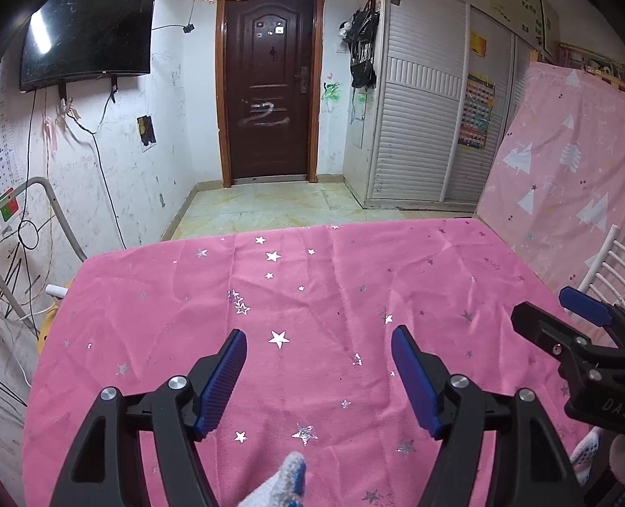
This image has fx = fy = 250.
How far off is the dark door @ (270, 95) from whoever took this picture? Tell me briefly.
Close to 191.4 centimetres.
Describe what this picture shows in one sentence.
Black gripper arms with blue pads reach over a surface covered in pink cloth with silver stars, in a room with a dark brown door, a wall-mounted TV and white louvered cabinet doors.
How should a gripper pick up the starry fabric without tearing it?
Pinch a fold and lift gently
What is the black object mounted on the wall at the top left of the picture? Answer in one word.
Television
